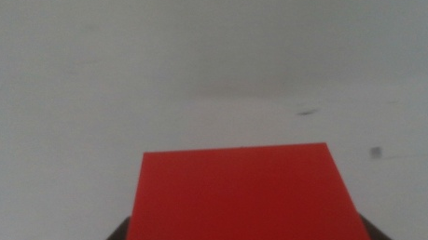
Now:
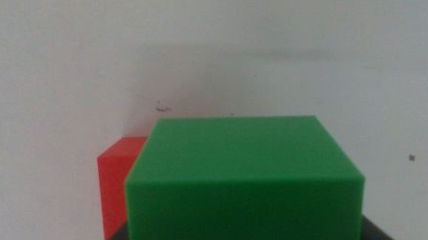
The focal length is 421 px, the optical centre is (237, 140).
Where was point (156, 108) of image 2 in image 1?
[302, 112]
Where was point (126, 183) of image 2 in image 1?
moved
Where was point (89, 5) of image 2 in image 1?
[205, 2]
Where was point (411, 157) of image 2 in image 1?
out of view
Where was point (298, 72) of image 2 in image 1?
out of view
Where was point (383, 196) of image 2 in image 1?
out of view
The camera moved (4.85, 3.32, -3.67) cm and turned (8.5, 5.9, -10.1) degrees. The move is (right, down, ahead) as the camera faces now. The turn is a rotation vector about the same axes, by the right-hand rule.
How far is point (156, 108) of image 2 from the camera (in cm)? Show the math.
Match in image 1: (302, 112)
Lens distortion: small
Without the rotation = (302, 112) rotated by (-8.5, -5.9, 10.1) degrees = (257, 182)
Shift in x = 257 − 156 = 101 px
Pixels from centre = 257 − 237 = 20 px
Depth = (focal length × move right − pixels from centre × move ahead) / shift = (421 × 4.85 − 20 × (-3.67)) / 101 = (2041.85 − (-73.4)) / 101 = 2115.25 / 101 = 20.9 cm
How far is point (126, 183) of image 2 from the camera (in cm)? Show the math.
Match in image 1: it moved, so can't triangulate
Depth by eye ≈ 9.3 cm
